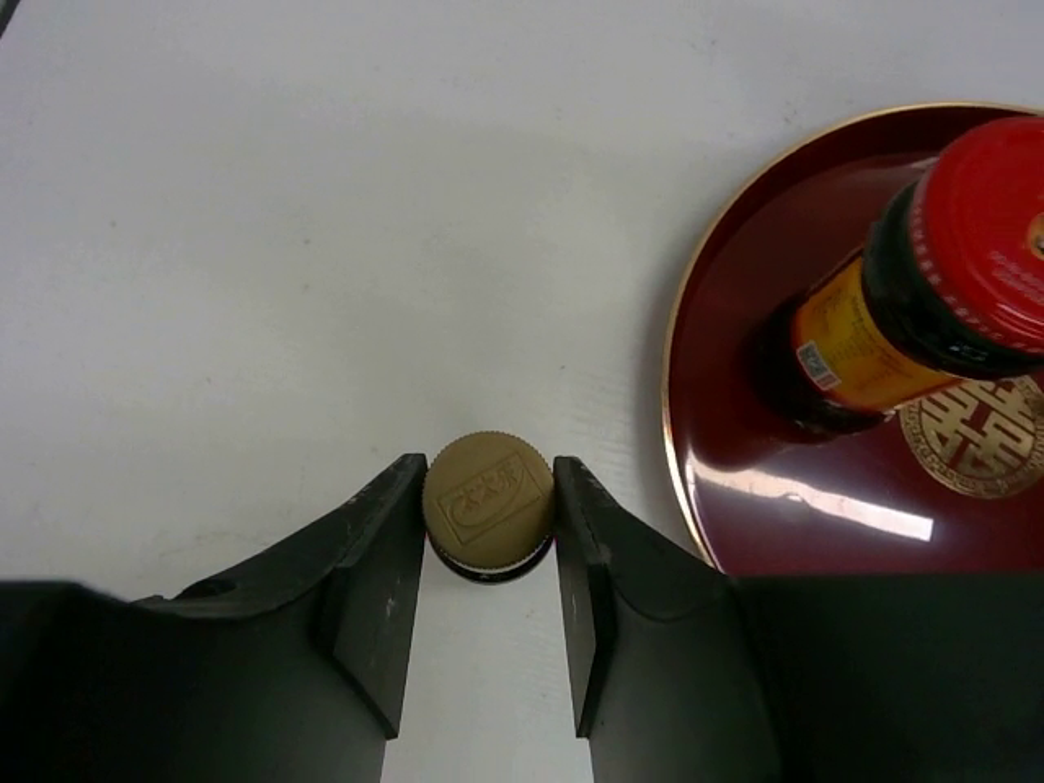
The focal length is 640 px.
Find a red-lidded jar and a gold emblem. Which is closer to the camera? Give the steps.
Red-lidded jar: at (933, 305), depth ≈ 17.0 cm
Gold emblem: at (973, 433), depth ≈ 28.6 cm
Compare the depths: 17.0 < 28.6
Closer to the camera: red-lidded jar
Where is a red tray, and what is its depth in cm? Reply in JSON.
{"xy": [933, 490], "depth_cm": 28.0}
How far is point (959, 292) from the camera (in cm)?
16.2
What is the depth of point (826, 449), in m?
0.28
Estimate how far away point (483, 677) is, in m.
0.27
